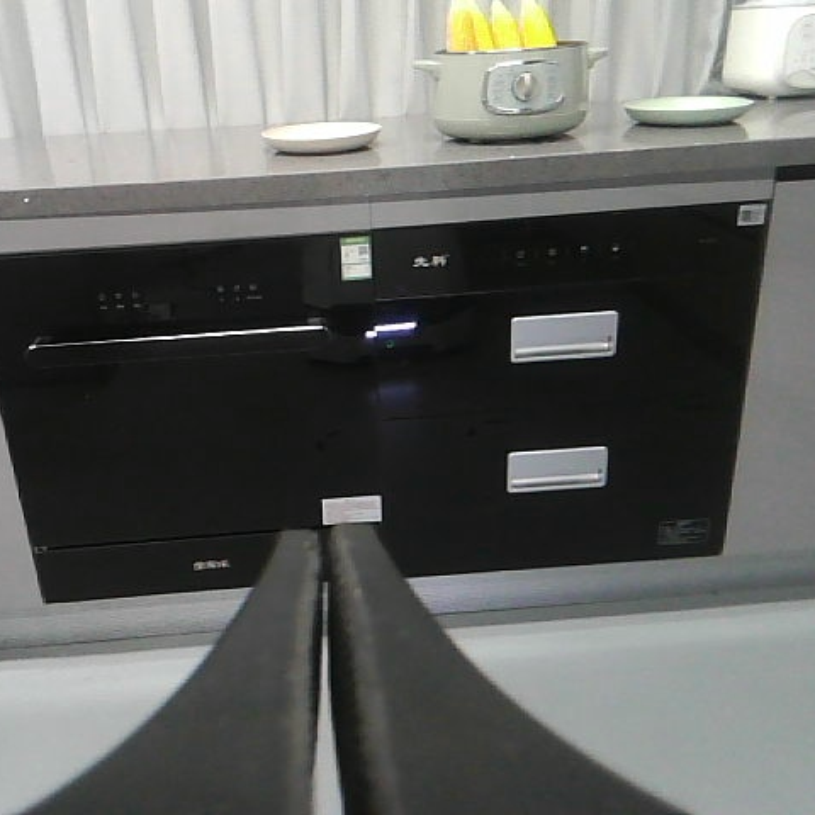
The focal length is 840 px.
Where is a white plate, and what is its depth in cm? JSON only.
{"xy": [343, 140], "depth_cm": 129.9}
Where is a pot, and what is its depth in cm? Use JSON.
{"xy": [520, 92], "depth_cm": 123.5}
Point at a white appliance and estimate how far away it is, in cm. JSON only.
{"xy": [788, 50], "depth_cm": 154.4}
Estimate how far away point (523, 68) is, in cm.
122.9
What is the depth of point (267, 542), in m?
1.425
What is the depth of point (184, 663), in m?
1.454
